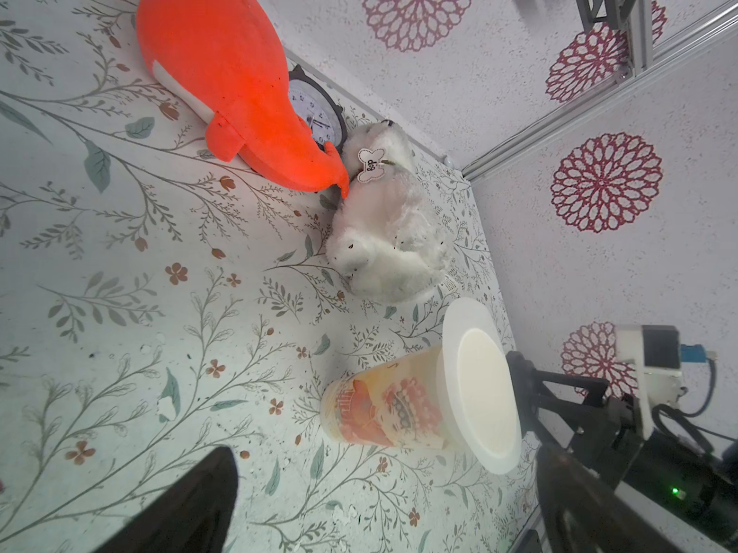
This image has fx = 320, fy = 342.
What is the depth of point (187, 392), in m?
0.238
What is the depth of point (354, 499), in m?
0.315
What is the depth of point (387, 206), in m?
0.351
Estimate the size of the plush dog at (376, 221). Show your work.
Actual size ≈ 20.6 cm
Edge pixels: (345, 144), (409, 301)
Size in pixels = √((409 - 345)² + (301 - 144)²) = 170 px
